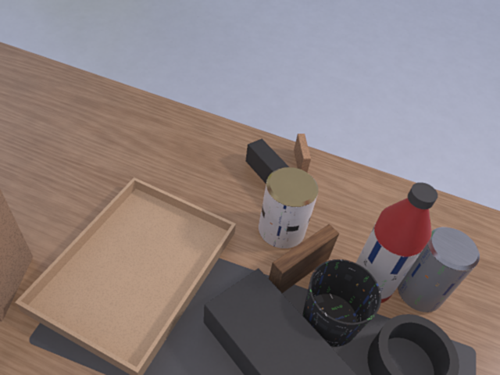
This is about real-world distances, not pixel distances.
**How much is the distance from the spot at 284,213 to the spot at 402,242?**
163 millimeters

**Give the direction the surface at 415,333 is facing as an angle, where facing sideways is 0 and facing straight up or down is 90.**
0 degrees

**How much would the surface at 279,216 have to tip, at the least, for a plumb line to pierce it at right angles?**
90 degrees

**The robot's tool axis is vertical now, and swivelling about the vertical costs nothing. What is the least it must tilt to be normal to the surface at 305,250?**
1 degree

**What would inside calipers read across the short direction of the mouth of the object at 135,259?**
175 millimeters

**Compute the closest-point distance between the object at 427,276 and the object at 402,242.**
5 millimeters

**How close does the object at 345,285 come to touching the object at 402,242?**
13 millimeters

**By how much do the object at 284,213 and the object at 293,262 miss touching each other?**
26 millimeters

